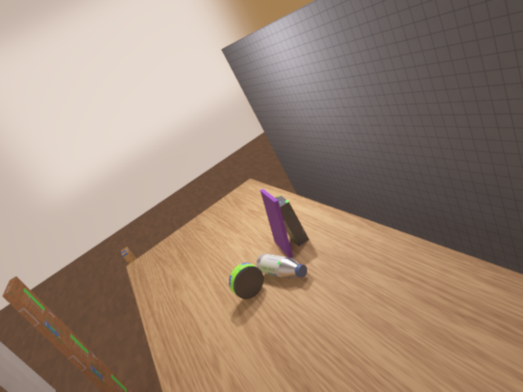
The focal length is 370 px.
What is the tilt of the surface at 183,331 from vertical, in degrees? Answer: around 90 deg
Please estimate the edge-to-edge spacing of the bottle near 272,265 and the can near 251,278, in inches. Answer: around 0.4 inches
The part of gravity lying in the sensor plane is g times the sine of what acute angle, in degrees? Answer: around 67 deg
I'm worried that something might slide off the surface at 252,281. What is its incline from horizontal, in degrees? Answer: around 90 deg
